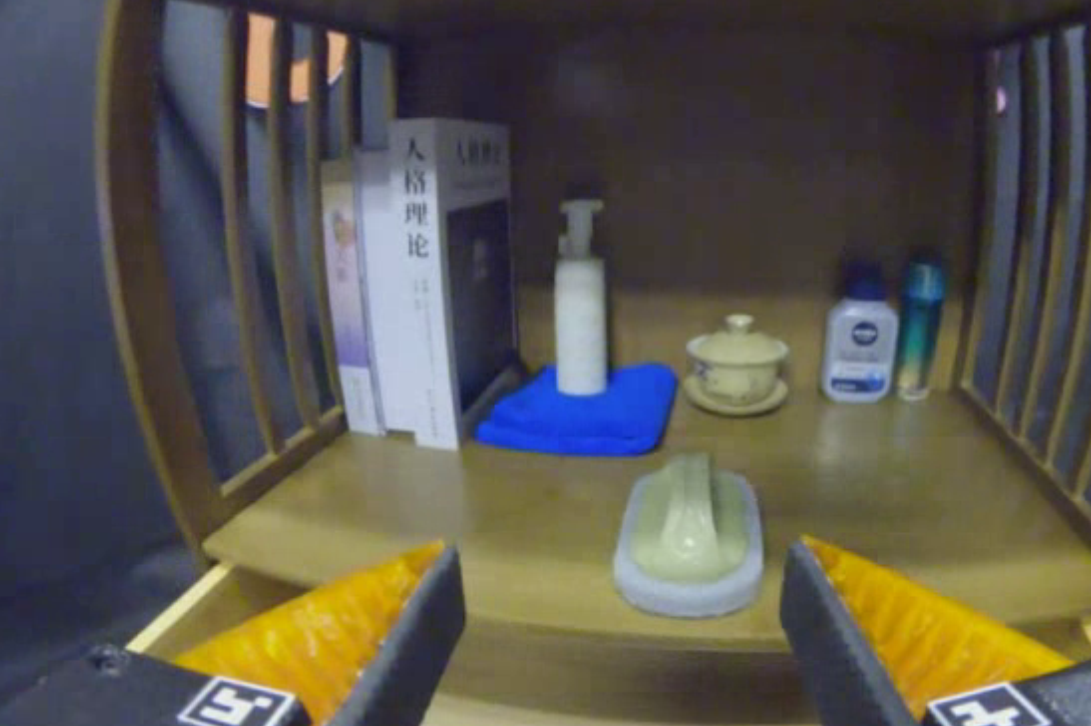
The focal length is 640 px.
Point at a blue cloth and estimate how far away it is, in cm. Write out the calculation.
Location: (609, 425)
Opposite edges: (493, 409), (671, 409)
Apparent size = 671 - 493 = 178 px
Real size ≈ 14.0 cm
Depth = focal length × real size / apparent size = 640 × 14.0 / 178 = 50.3 cm
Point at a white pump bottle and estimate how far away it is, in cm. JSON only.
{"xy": [583, 270], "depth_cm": 53.7}
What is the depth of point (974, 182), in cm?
50.6
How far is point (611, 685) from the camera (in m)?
0.331
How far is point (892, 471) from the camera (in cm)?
41.7
